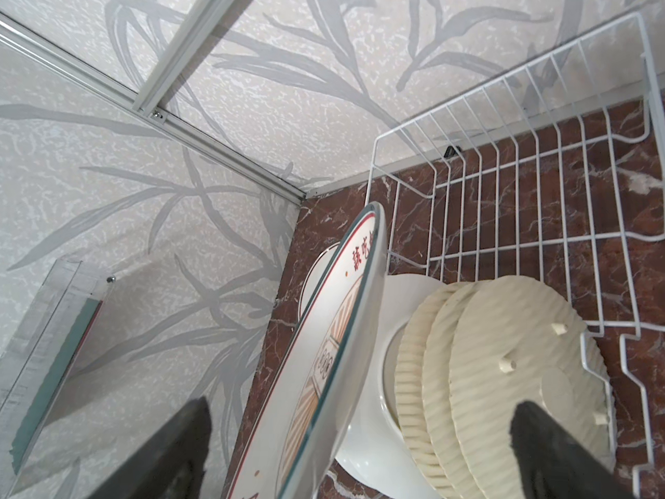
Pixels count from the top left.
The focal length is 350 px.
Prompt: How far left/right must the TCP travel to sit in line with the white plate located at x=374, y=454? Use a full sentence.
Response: The off-center distance of the white plate located at x=374, y=454 from the gripper centerline is 13 mm to the right.

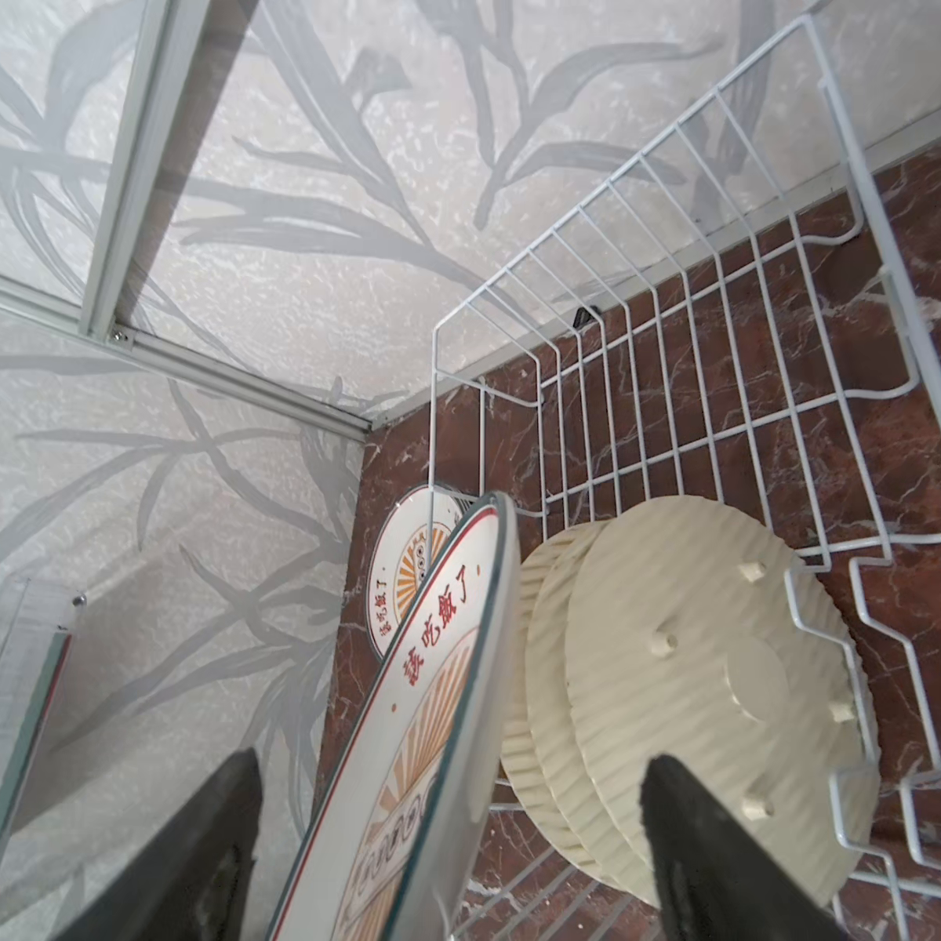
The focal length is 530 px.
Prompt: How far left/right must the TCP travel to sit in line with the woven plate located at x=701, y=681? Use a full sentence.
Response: The off-center distance of the woven plate located at x=701, y=681 from the gripper centerline is 109 mm to the right.

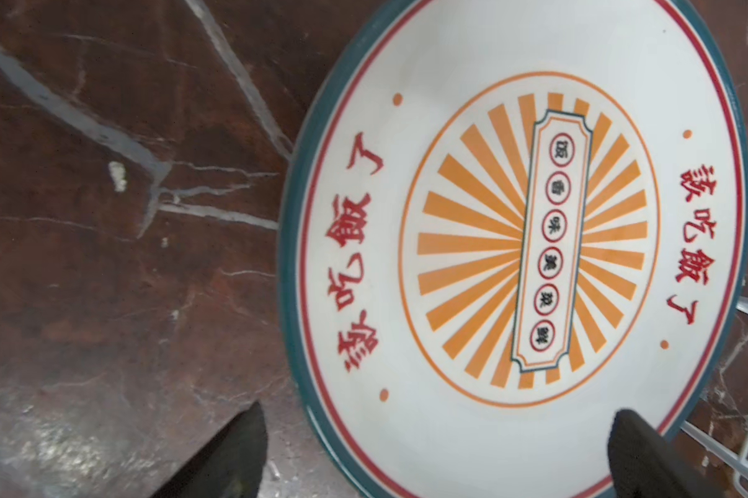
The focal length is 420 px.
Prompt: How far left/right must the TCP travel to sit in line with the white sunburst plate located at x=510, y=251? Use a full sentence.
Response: The off-center distance of the white sunburst plate located at x=510, y=251 from the gripper centerline is 28 mm to the right.

